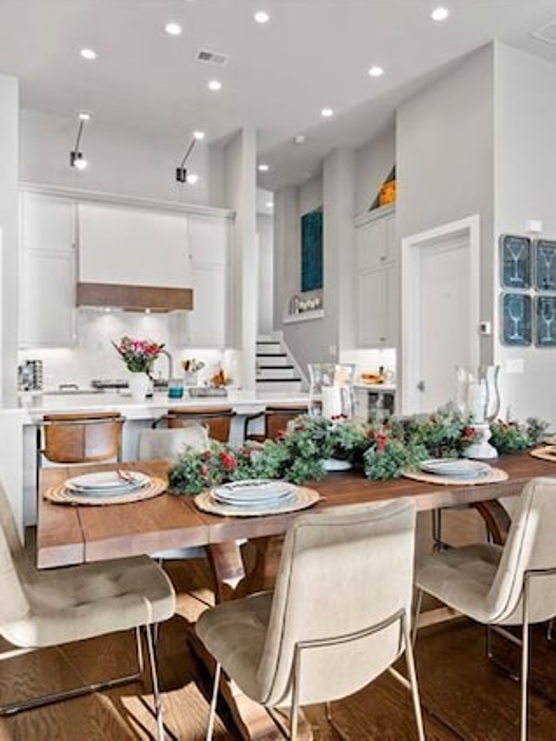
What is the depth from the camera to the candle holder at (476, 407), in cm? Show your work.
Edge pixels: (478, 367), (478, 460)
Actual size across the view ≈ 38.8 cm
Apparent size = 460 − 367 = 93 px
Focal length ≈ 580 px
Depth = focal length × actual size ÷ apparent size = 580 × 38.8 ÷ 93 = 242.0 cm
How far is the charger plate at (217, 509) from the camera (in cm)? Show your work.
Edge pixels: (195, 506), (321, 498)
Actual size across the view ≈ 35.3 cm
Apparent size = √((321 − 195)² + (506 − 498)²) = 126 px
Depth = focal length × actual size ÷ apparent size = 580 × 35.3 ÷ 126 = 162.5 cm
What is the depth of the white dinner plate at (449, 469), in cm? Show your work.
Edge pixels: (418, 466), (489, 469)
Actual size across the view ≈ 24.9 cm
Apparent size = √((489 − 418)² + (469 − 466)²) = 71 px
Depth = focal length × actual size ÷ apparent size = 580 × 24.9 ÷ 71 = 203.4 cm
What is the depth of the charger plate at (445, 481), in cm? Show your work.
Edge pixels: (403, 477), (508, 475)
Actual size across the view ≈ 35.4 cm
Apparent size = √((508 − 403)² + (477 − 475)²) = 105 px
Depth = focal length × actual size ÷ apparent size = 580 × 35.4 ÷ 105 = 195.5 cm
